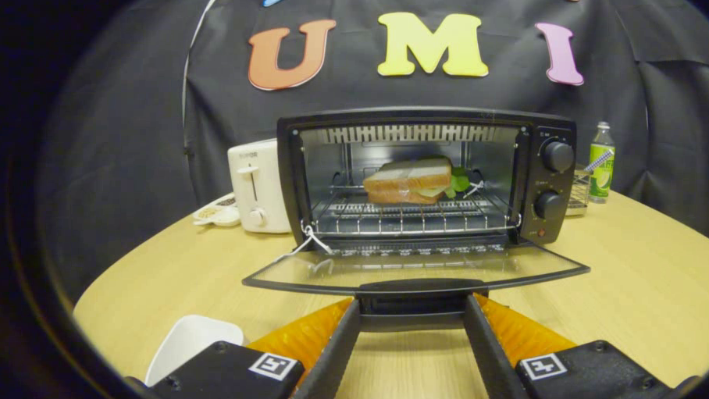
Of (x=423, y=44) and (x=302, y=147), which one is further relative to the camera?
(x=423, y=44)

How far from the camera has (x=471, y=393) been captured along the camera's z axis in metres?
0.105

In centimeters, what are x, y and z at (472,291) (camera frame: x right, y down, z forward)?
(6.7, 6.3, 13.0)

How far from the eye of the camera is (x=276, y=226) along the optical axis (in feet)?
1.322

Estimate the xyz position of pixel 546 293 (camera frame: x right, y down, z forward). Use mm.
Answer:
(184, 108, 183)

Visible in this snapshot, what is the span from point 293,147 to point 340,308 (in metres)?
0.198

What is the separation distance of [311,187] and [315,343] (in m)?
0.233

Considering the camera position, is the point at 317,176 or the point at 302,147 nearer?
the point at 302,147

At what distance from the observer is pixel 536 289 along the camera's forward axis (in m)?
0.193

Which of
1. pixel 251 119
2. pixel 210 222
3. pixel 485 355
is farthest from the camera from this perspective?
pixel 251 119

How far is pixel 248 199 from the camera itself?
15.56 inches

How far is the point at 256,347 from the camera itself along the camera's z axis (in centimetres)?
8.7

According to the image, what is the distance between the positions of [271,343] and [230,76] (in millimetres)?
984

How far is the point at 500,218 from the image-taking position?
278 mm

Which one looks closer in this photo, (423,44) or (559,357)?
(559,357)

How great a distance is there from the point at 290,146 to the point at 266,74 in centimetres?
68.3

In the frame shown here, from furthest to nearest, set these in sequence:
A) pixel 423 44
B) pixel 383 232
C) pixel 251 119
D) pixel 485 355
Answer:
pixel 251 119, pixel 423 44, pixel 383 232, pixel 485 355

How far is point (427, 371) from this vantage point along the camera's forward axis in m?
0.134

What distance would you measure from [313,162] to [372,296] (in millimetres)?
219

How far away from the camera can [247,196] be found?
393 mm

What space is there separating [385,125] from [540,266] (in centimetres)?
25.2

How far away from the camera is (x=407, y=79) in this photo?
2.263 ft

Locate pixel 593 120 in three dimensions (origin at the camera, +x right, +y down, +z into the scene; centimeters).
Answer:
(80.3, -34.3, 55.4)
